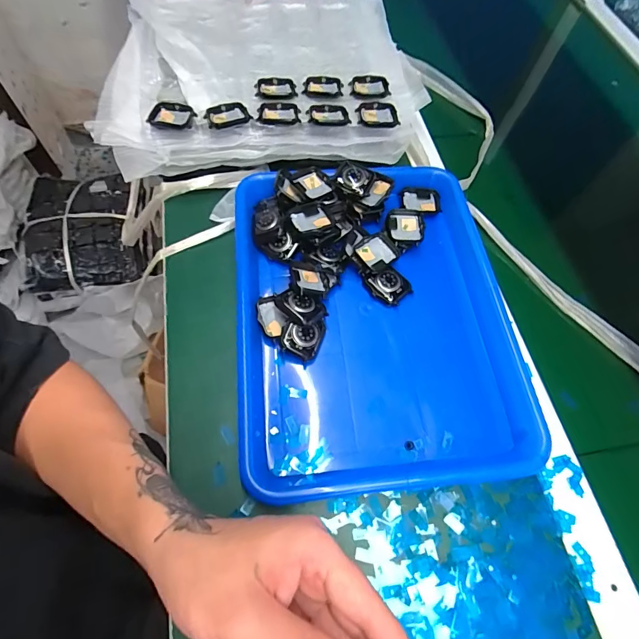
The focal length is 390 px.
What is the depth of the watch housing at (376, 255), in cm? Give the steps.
Edges: (362, 270), (394, 245)
Actual size ~ 4.1 cm
Size in the image = sqrt((394 - 362)**2 + (270 - 245)**2) = 41 px
Distance = focal length * actual size / size in the image = 390 * 4.1 / 41 = 39.0 cm
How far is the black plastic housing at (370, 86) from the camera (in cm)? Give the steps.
Edges: (350, 87), (389, 86)
Actual size ~ 4.6 cm
Size in the image = sqrt((389 - 350)**2 + (87 - 86)**2) = 39 px
Distance = focal length * actual size / size in the image = 390 * 4.6 / 39 = 46.0 cm
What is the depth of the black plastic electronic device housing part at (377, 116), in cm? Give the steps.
Edges: (357, 114), (397, 115)
Actual size ~ 4.7 cm
Size in the image = sqrt((397 - 357)**2 + (115 - 114)**2) = 40 px
Distance = focal length * actual size / size in the image = 390 * 4.7 / 40 = 45.8 cm
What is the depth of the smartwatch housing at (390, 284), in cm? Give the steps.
Edges: (367, 271), (395, 305)
Actual size ~ 4.4 cm
Size in the image = sqrt((395 - 367)**2 + (305 - 271)**2) = 44 px
Distance = focal length * actual size / size in the image = 390 * 4.4 / 44 = 39.0 cm
